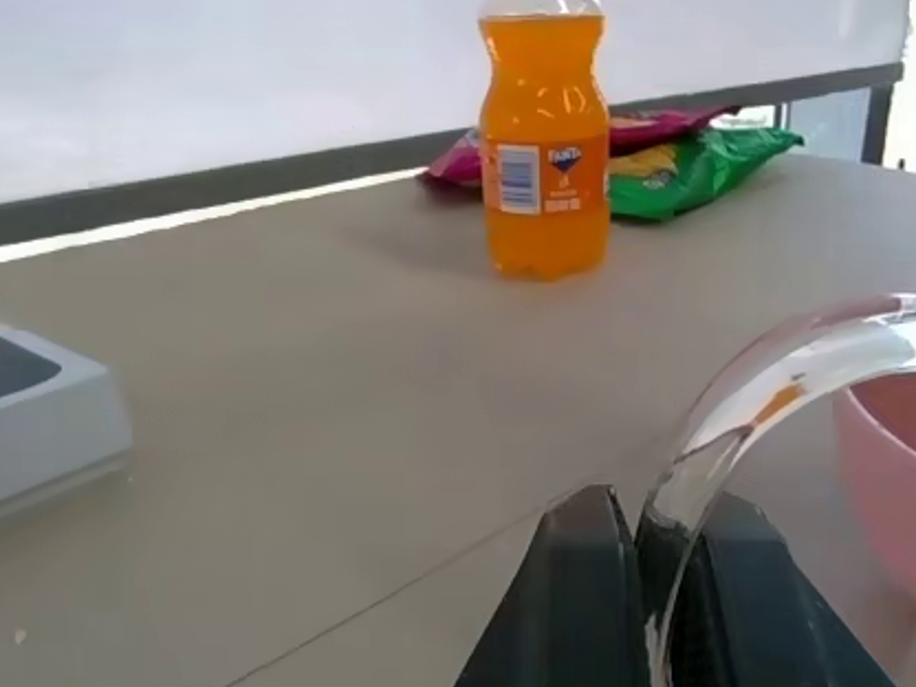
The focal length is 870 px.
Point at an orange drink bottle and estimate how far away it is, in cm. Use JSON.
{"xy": [547, 102], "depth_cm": 40.4}
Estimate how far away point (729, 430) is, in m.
0.080
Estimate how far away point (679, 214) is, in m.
0.556
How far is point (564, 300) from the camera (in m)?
0.416
